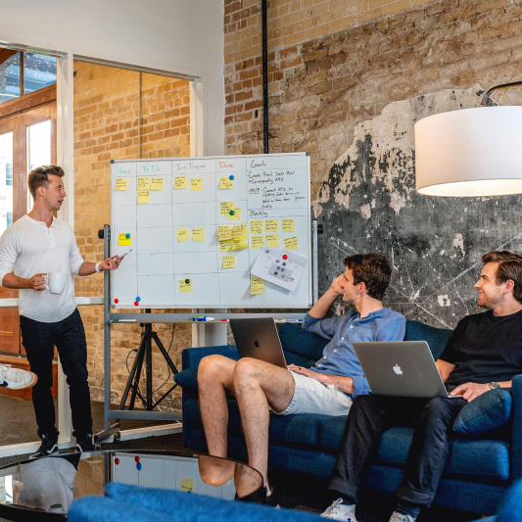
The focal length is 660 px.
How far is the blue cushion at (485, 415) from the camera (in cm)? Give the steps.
Endpoints: (452, 427), (511, 403)
Actual size ≈ 24.4 cm
Apparent size = sqrt((511 - 452)^2 + (427 - 403)^2) = 64 px
Distance from the camera = focal length * actual size / apparent size = 660 * 24.4 / 64 = 251.6 cm
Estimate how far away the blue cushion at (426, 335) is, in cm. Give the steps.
Endpoints: (405, 323), (447, 342)
Actual size ≈ 23.8 cm
Apparent size = sqrt((447 - 405)^2 + (342 - 323)^2) = 46 px
Distance from the camera = focal length * actual size / apparent size = 660 * 23.8 / 46 = 341.5 cm
